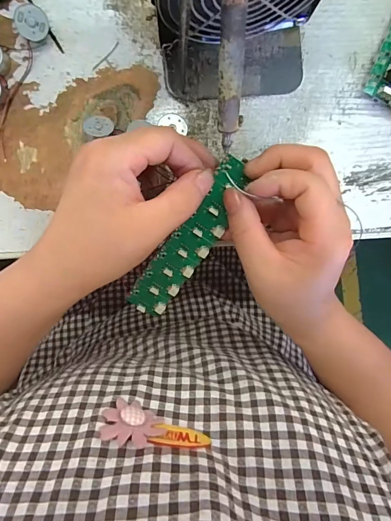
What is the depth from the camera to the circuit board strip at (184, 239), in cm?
25.1
